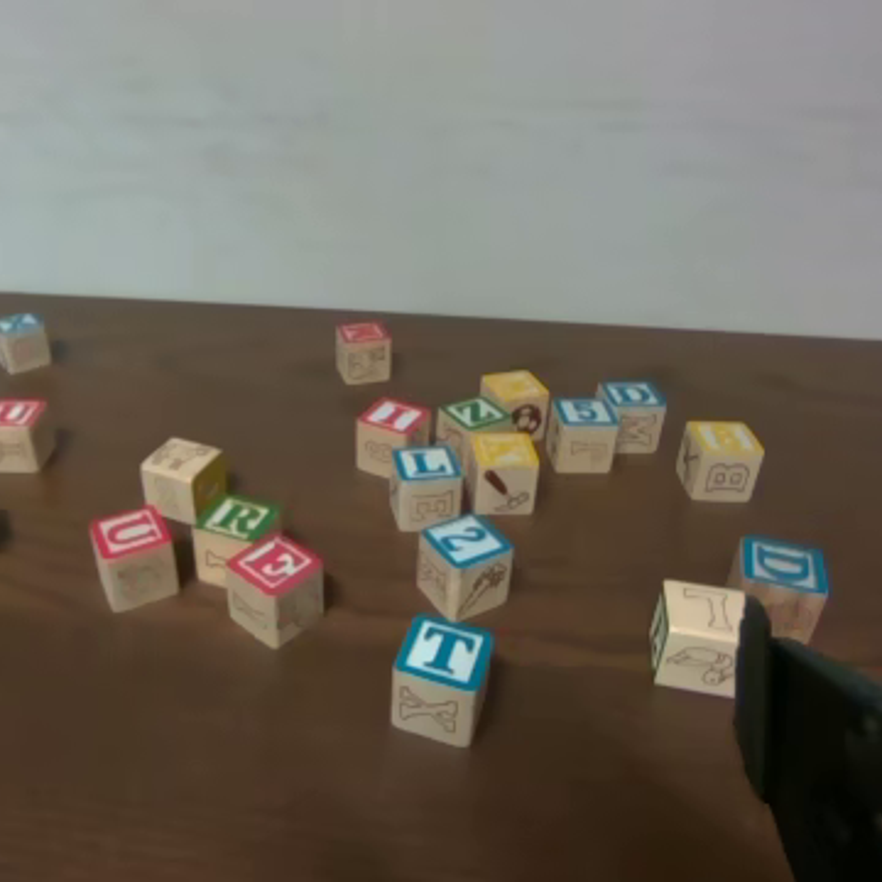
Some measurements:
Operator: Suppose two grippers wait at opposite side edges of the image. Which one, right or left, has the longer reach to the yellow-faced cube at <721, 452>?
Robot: left
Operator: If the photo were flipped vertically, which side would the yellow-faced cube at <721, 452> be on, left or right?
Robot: right
